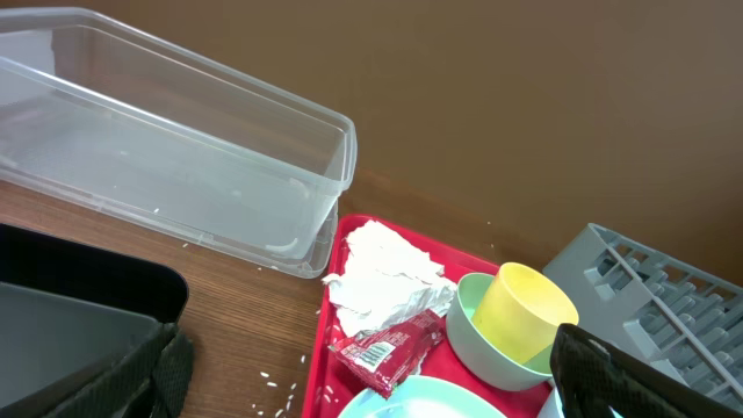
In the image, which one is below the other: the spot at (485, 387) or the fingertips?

The spot at (485, 387)

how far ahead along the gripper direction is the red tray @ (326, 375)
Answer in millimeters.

124 mm

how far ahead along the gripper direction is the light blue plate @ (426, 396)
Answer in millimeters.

124 mm

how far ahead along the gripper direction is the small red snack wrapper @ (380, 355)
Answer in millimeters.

134 mm

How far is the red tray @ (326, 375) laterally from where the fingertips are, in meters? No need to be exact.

0.03 m to the left

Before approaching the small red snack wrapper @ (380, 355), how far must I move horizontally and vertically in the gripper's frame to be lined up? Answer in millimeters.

7 mm to the right, 150 mm down

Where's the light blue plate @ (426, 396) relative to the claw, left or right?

Right

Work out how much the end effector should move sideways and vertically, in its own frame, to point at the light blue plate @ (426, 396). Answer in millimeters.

42 mm to the right, 182 mm down

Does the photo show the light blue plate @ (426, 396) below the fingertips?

Yes

